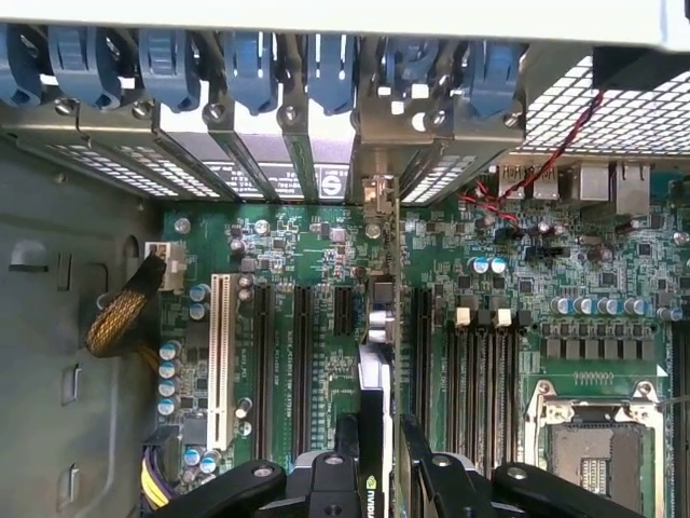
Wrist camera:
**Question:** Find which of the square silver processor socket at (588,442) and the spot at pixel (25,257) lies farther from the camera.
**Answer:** square silver processor socket at (588,442)

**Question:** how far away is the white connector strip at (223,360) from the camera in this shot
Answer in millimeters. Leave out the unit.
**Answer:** 210

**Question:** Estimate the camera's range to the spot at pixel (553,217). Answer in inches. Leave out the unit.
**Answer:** 9.0

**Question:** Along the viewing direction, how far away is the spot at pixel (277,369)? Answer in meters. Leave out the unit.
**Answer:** 0.222

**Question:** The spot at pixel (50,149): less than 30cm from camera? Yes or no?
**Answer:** Yes

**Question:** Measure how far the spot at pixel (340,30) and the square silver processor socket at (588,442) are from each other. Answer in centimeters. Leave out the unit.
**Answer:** 24.0

